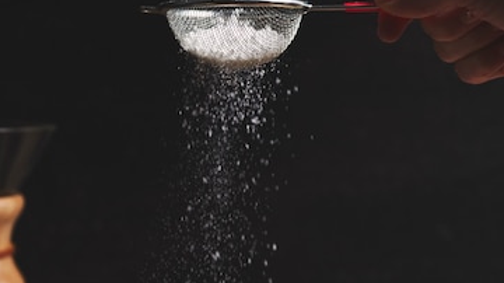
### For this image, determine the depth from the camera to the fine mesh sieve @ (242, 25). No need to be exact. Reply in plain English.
Measured from the camera, the fine mesh sieve @ (242, 25) is 92 cm away.

